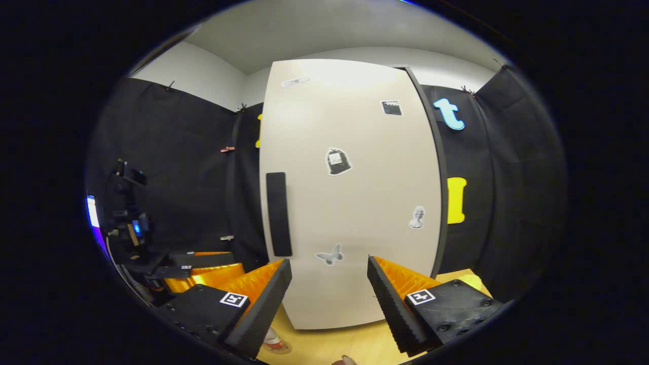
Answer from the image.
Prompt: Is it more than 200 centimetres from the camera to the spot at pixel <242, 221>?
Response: no

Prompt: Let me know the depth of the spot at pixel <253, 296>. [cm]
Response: 7.4 centimetres

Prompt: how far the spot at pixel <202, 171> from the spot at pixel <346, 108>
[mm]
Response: 985 millimetres

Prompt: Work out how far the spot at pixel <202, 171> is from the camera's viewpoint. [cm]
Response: 82.6 centimetres

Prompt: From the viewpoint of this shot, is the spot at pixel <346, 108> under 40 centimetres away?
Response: yes

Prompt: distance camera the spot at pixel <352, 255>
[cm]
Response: 27.9 centimetres

